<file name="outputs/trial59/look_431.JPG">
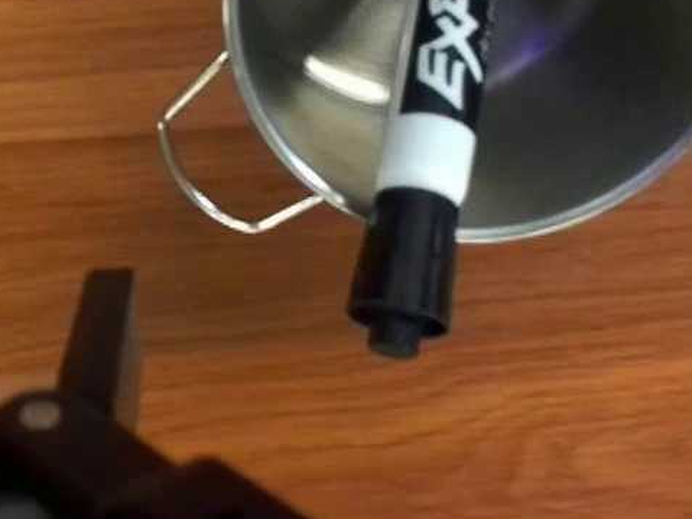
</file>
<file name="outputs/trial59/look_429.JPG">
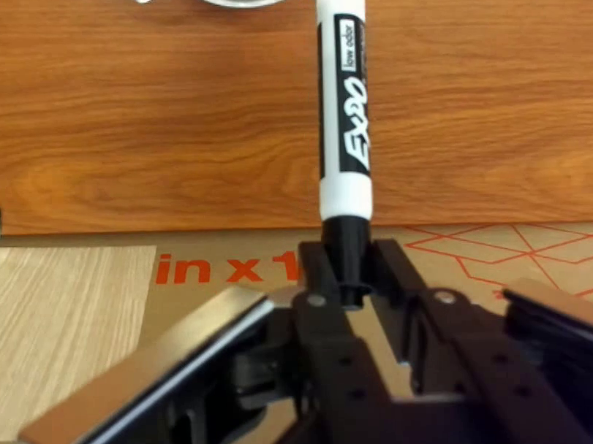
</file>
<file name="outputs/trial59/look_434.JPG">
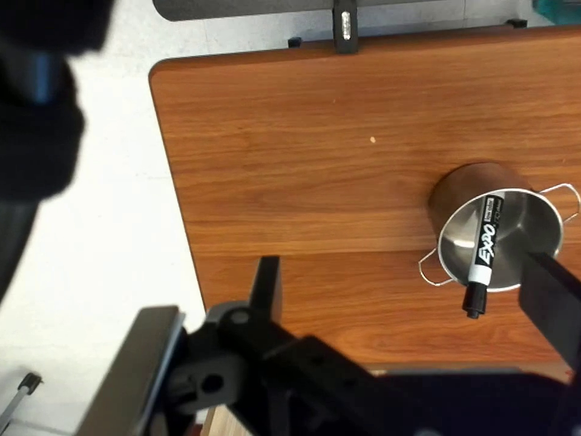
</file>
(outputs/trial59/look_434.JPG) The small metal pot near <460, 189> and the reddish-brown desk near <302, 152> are 14.5 centimetres apart.
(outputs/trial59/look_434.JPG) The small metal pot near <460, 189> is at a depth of 36.4 centimetres.
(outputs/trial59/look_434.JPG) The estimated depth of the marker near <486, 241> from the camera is 36.8 centimetres.
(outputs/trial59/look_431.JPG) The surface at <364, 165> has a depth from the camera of 22.9 centimetres.
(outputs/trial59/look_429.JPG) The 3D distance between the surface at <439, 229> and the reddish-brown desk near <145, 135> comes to 20.9 centimetres.
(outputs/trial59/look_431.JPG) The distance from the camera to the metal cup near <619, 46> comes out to 23.1 centimetres.
